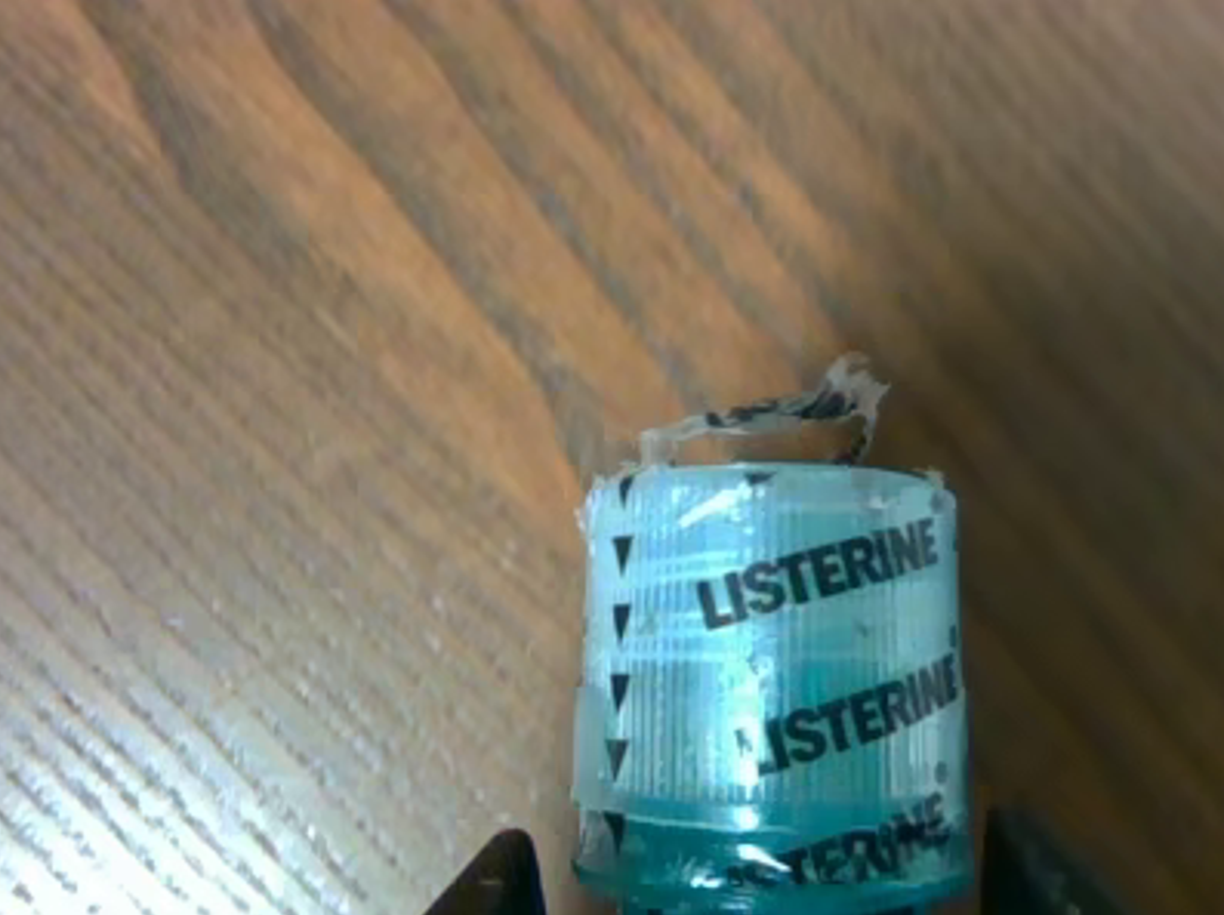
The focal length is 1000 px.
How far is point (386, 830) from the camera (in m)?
0.117
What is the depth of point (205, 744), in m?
0.115
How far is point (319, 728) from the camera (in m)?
0.117
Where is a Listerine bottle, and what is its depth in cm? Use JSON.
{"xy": [769, 716], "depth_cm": 7.6}
